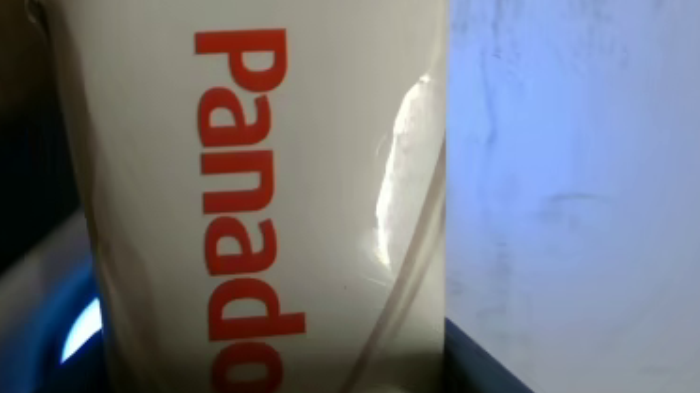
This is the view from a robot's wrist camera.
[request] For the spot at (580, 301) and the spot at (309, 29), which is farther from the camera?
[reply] the spot at (580, 301)
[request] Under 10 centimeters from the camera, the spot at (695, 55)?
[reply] no
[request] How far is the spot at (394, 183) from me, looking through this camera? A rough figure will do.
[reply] 7 centimeters
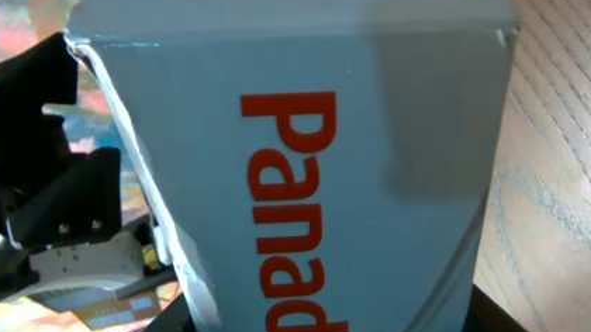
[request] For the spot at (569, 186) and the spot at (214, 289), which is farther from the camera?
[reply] the spot at (569, 186)
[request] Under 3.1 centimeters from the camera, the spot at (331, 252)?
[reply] no
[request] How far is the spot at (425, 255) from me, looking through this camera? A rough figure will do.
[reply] 6 centimeters
